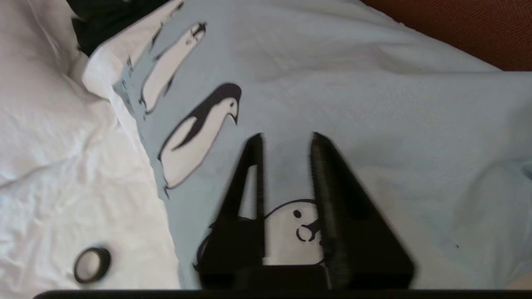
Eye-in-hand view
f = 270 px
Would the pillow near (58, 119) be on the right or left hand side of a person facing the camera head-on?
Right.
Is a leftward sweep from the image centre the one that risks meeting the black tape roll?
Yes.
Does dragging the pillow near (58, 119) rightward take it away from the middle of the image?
No.
